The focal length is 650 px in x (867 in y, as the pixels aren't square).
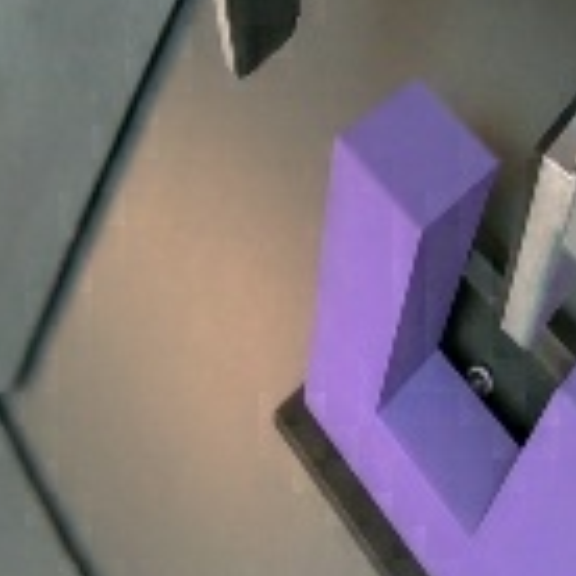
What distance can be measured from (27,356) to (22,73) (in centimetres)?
12.2

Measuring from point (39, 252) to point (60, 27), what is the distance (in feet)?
0.289

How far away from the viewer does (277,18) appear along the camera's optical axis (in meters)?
0.166

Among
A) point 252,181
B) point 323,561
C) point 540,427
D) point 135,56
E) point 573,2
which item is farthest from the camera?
point 135,56

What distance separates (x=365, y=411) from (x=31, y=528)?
229 mm

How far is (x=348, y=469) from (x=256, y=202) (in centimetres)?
10.5

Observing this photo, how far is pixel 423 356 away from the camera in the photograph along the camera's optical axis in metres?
0.205

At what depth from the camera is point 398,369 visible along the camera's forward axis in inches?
7.57

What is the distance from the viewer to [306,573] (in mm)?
275

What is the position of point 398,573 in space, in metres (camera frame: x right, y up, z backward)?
(0.037, -0.071, -0.213)

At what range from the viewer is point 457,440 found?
0.645ft

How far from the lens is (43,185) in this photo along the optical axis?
33.6 centimetres

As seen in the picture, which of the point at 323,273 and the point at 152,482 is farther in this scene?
the point at 152,482

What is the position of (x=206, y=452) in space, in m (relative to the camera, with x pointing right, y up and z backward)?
(-0.037, -0.057, -0.305)

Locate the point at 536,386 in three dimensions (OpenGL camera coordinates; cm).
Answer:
(8.6, -2.5, -21.7)

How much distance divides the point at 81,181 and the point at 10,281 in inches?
2.29

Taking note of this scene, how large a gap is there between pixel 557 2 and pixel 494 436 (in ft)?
0.381

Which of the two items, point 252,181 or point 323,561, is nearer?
point 323,561

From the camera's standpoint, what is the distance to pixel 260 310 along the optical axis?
0.948ft

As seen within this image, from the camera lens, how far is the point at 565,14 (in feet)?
0.718

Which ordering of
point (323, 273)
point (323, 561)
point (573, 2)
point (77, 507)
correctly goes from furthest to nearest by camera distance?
point (77, 507)
point (323, 561)
point (573, 2)
point (323, 273)

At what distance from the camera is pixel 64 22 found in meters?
0.311

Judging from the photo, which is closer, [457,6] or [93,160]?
[457,6]
